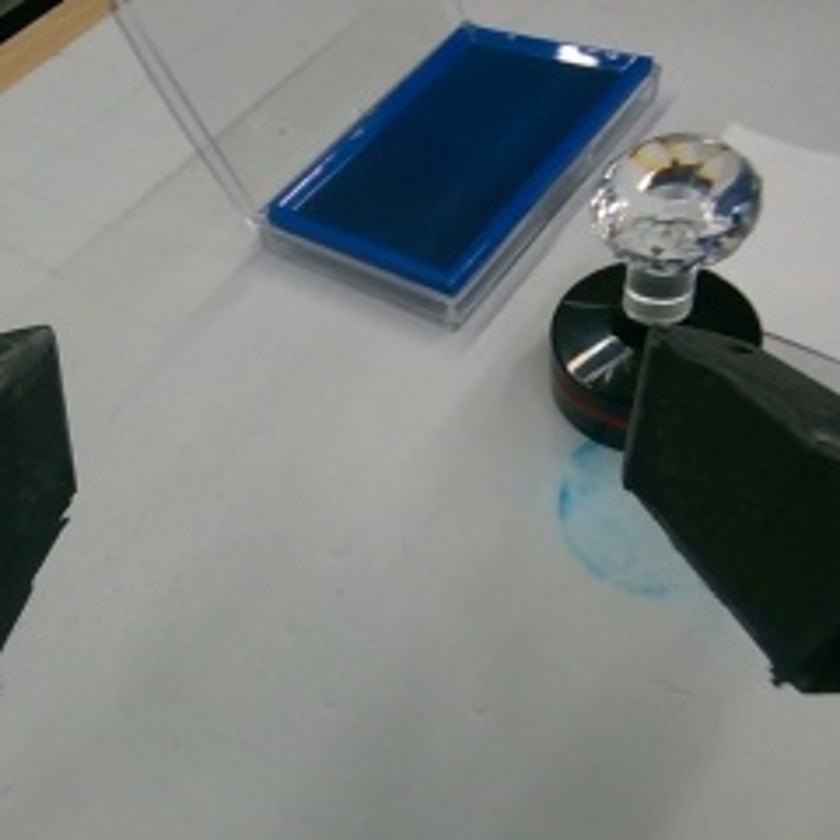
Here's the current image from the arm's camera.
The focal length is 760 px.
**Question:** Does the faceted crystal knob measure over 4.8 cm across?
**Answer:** no

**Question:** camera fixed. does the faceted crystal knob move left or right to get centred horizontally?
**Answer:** left

